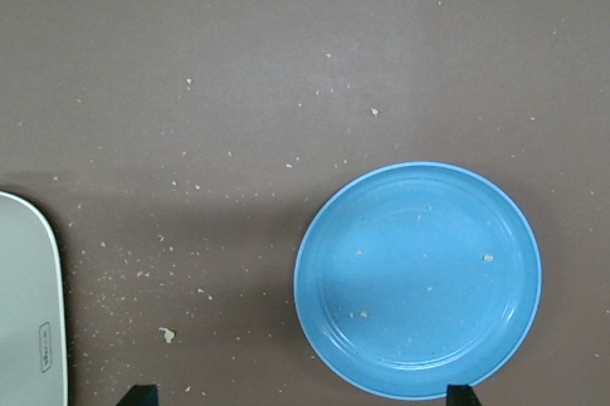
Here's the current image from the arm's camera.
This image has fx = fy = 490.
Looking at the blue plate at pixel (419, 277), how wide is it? about 198 mm
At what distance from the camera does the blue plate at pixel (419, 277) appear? about 409 mm
